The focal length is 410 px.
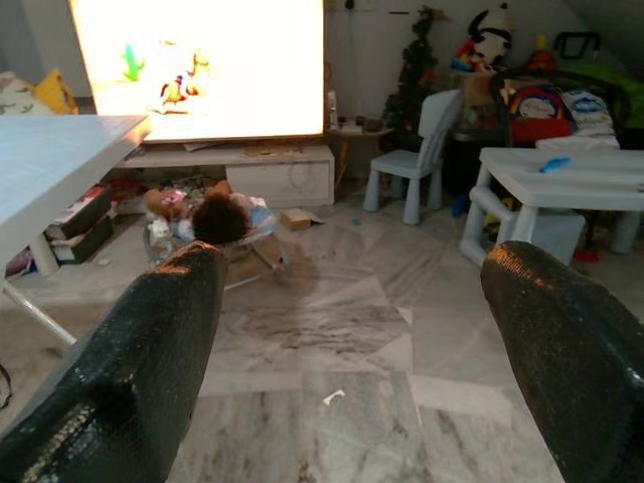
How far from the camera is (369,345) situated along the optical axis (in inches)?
50.84

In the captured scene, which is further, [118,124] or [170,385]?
[118,124]

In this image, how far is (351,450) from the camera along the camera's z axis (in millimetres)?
975

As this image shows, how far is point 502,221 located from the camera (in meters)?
1.47

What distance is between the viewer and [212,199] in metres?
1.28

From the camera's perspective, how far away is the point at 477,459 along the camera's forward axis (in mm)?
956

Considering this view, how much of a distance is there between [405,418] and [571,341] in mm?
1096

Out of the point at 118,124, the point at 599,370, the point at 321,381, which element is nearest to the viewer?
the point at 599,370

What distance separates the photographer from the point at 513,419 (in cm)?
105.2

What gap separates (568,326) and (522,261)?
0.02m

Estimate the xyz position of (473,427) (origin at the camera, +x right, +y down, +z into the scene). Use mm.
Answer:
(385, 484, 1030)

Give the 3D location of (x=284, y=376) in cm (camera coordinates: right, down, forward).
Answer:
(-10.7, 40.7, 118.0)

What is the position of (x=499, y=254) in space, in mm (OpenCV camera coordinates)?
(42, 4, 97)

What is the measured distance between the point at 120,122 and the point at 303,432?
860 millimetres

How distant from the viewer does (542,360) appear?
0.08m

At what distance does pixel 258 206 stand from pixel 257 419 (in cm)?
74.5

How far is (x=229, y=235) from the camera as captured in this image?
1.26 m

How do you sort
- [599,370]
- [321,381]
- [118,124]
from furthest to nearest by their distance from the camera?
1. [321,381]
2. [118,124]
3. [599,370]

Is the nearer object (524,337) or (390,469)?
(524,337)

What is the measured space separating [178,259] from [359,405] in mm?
1108

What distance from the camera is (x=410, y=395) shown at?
1117mm

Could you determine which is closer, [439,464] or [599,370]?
[599,370]
